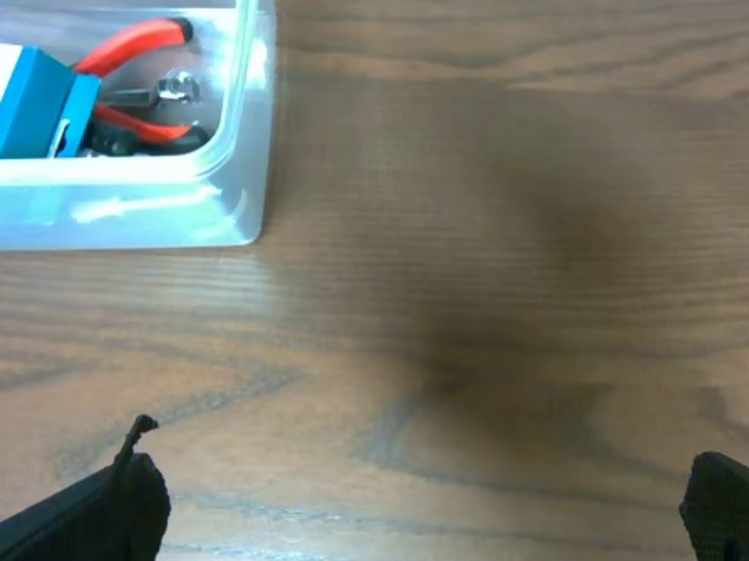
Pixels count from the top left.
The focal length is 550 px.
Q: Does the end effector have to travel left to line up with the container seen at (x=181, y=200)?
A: yes
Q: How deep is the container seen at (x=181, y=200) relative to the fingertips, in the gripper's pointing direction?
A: About 14 centimetres along the axis.
